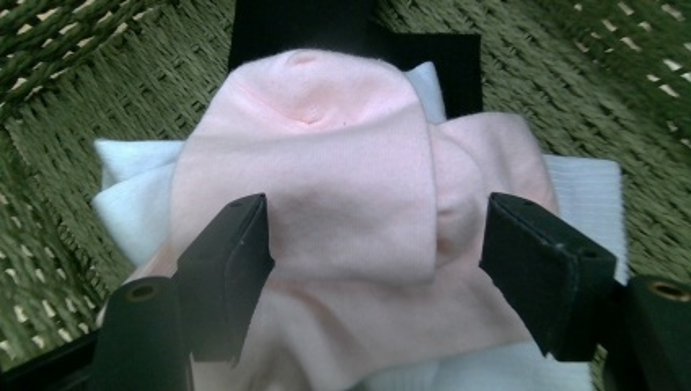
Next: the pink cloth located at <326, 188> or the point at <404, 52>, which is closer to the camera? pink cloth located at <326, 188>
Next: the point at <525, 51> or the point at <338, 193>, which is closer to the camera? point at <338, 193>
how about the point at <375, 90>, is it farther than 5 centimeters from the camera yes
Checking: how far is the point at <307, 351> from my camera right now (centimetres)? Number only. 12.0
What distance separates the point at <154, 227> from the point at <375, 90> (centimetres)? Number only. 9.0
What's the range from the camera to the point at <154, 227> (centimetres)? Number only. 12.0
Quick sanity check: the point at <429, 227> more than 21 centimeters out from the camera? no
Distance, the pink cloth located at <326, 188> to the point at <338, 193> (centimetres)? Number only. 0.4
